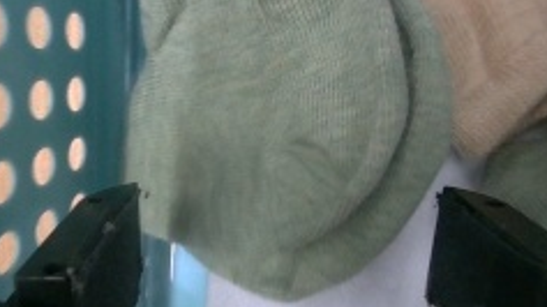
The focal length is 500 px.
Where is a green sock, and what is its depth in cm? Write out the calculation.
Location: (287, 148)
Edges: (130, 110), (448, 110)
Span in pixels = 448 - 130 = 318 px
Physical span ≈ 7.6 cm
Distance = focal length · physical span / span in pixels = 500 · 7.6 / 318 = 11.9 cm
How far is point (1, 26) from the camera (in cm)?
9.3
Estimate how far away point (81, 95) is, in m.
0.124
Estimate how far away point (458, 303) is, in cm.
9.0
